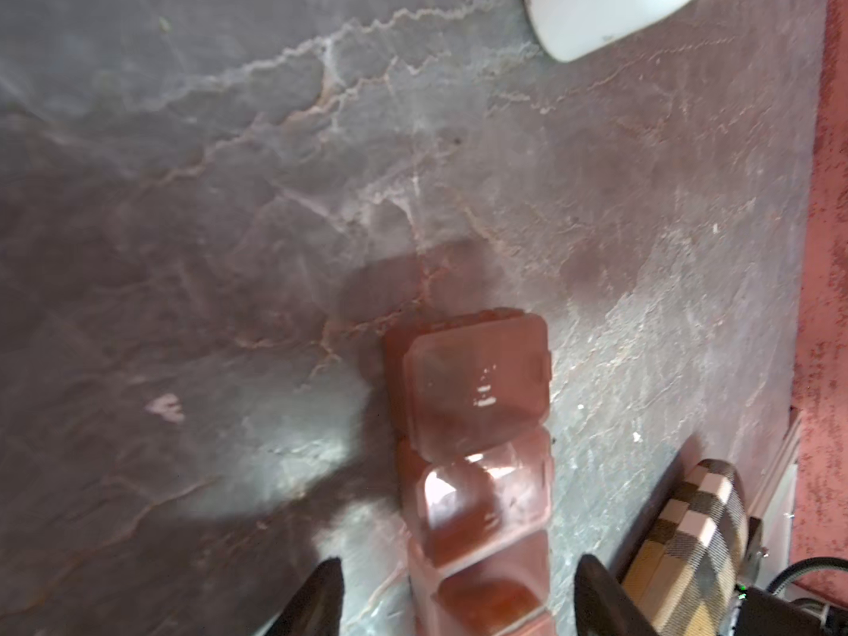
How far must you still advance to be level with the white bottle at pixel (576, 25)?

0.086 metres

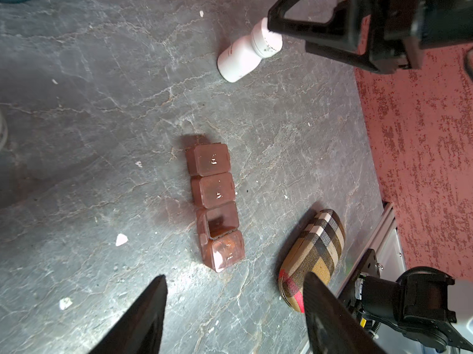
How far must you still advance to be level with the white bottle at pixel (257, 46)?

0.176 metres

